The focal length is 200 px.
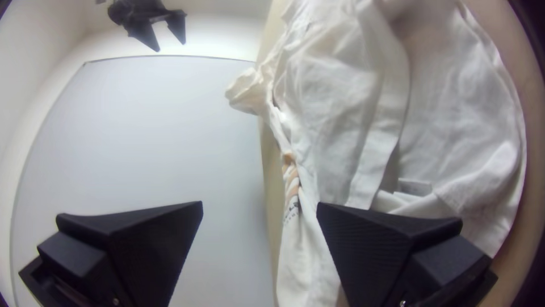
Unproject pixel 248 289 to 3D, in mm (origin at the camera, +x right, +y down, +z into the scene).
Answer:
(-31, 396, 490)

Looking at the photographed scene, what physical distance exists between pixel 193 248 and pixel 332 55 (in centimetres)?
58.7

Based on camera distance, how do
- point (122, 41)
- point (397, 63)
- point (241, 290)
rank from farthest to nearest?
point (122, 41) > point (241, 290) > point (397, 63)

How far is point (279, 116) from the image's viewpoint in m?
0.40

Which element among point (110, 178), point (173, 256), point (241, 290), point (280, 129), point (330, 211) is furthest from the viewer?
point (110, 178)

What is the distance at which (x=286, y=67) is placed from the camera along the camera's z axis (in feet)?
1.22

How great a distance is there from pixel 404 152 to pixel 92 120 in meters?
1.07

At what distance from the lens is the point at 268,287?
50.4 cm

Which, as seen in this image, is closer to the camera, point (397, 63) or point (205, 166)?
point (397, 63)

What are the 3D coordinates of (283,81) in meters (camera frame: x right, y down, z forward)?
(0.053, -0.160, 0.392)

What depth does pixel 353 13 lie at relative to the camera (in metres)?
0.15

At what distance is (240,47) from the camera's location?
125.0 centimetres

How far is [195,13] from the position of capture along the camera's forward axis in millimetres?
1542

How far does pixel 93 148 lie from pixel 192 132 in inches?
18.01

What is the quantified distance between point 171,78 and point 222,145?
0.53 metres

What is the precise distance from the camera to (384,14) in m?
0.12

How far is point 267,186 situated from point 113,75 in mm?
1105

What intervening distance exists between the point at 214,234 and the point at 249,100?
1.344 feet

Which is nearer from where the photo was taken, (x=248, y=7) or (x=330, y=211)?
(x=330, y=211)

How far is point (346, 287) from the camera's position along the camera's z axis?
7.0 cm

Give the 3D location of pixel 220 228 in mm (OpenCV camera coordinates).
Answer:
(-120, 225, 580)

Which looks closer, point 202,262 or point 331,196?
point 331,196

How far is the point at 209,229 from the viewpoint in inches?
22.48
